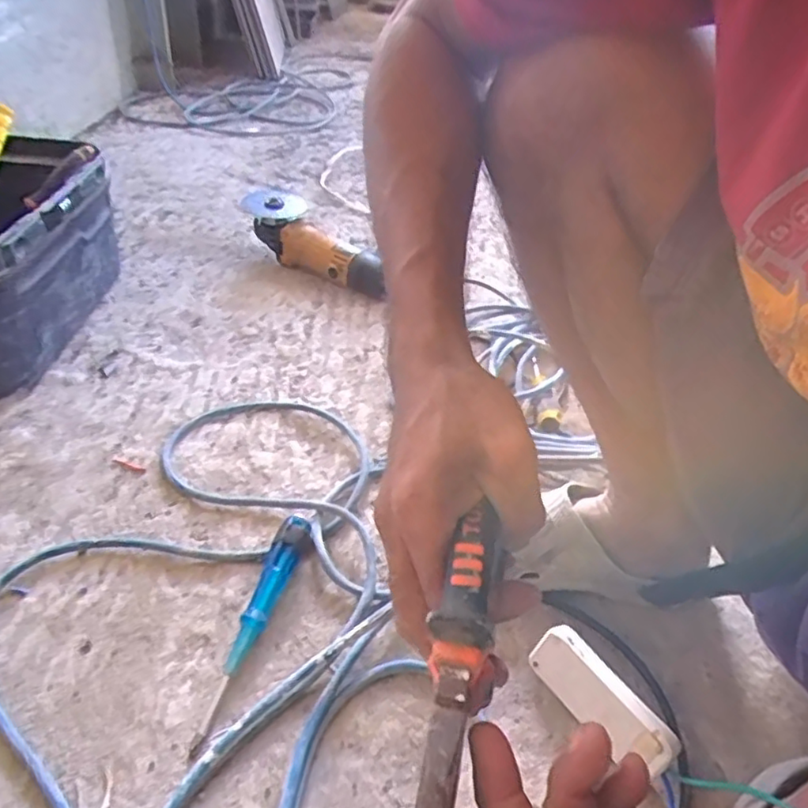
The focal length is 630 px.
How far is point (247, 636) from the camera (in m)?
0.49
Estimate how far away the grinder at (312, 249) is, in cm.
93.5
